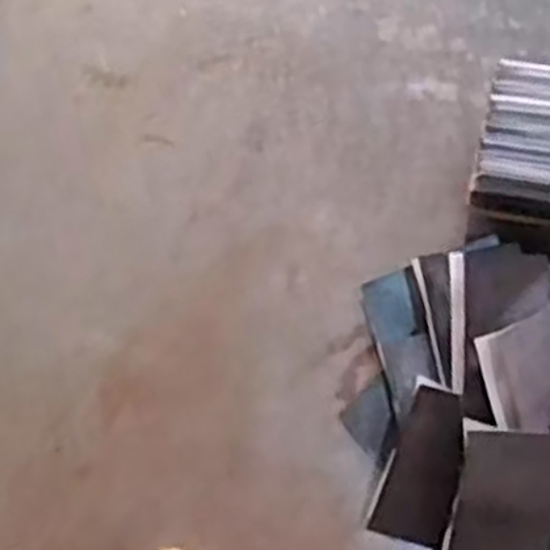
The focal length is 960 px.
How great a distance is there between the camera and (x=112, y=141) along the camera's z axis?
57.6 centimetres

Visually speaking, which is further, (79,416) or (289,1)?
(289,1)

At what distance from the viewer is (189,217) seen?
0.56 meters

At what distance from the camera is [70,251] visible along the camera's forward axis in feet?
1.82

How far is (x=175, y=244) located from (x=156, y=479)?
13.0 cm

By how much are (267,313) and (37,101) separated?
187 mm

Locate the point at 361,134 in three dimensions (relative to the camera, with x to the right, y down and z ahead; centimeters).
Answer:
(5.2, -8.4, 56.9)

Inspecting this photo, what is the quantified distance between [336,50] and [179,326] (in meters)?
0.19

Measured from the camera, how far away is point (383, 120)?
57.1cm

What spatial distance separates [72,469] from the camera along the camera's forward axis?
52.6 cm

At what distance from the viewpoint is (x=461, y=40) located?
1.917 ft

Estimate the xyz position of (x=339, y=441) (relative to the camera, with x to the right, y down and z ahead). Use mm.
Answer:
(35, 89, 519)

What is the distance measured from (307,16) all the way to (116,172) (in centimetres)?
15.3

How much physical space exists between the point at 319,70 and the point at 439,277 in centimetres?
16.3

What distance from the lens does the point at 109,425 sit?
0.53 metres

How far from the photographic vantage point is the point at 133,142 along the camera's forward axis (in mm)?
576

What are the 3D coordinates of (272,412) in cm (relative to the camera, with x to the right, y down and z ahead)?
(-0.1, 7.4, 52.7)

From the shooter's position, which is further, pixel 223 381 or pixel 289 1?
pixel 289 1

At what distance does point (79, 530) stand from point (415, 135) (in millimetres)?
287

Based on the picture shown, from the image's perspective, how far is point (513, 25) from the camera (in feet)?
1.92
